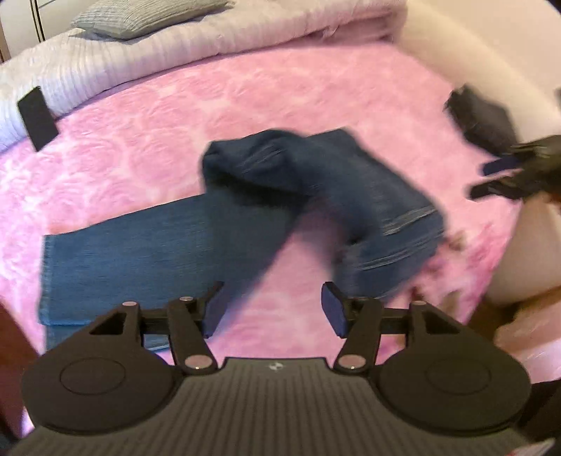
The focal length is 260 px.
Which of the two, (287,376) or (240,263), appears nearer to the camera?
(287,376)

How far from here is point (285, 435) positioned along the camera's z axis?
3.9 centimetres

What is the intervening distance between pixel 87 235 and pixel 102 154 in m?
0.17

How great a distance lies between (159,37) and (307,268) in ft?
2.02

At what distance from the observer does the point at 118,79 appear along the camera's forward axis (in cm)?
44.2

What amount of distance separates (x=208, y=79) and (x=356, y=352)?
2.091 ft

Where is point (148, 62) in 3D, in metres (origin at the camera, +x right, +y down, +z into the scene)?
(-0.303, -0.390, 0.459)

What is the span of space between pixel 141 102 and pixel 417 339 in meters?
0.62

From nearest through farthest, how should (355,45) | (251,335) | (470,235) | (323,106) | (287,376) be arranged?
(287,376), (251,335), (470,235), (323,106), (355,45)

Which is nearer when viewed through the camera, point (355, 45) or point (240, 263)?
point (240, 263)

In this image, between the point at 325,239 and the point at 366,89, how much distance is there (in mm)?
475

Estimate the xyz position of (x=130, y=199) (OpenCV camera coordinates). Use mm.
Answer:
(-229, -48, 353)

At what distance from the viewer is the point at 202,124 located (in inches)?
17.65

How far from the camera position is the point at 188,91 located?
0.50 metres

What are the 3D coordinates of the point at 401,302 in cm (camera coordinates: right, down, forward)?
(16.7, 9.8, 32.0)

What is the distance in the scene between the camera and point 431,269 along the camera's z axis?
349mm

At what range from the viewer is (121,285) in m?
0.29

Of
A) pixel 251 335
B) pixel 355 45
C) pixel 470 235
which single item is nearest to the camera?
pixel 251 335

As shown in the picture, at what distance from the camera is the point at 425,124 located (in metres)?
0.55

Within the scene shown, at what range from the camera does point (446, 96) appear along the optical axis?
0.69 metres

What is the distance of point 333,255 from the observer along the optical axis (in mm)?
349

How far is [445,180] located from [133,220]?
22.82 inches

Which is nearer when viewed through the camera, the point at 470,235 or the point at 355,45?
the point at 470,235
